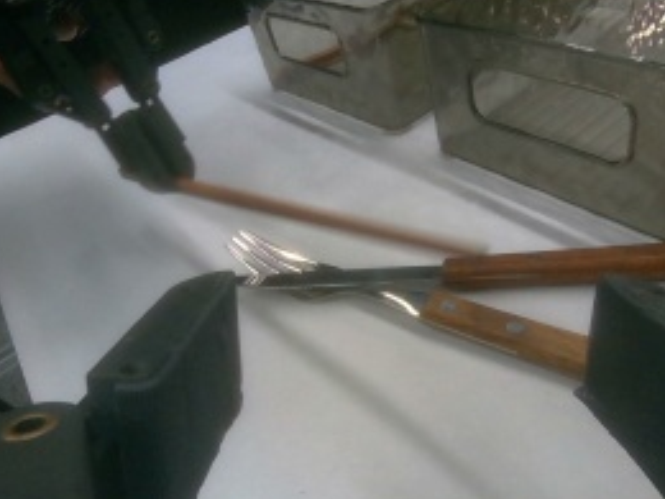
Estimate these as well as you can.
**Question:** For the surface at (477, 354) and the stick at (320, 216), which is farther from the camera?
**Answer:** the stick at (320, 216)

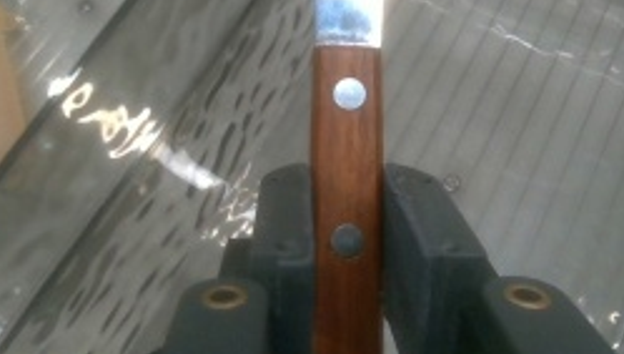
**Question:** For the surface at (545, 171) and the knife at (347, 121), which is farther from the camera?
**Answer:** the surface at (545, 171)

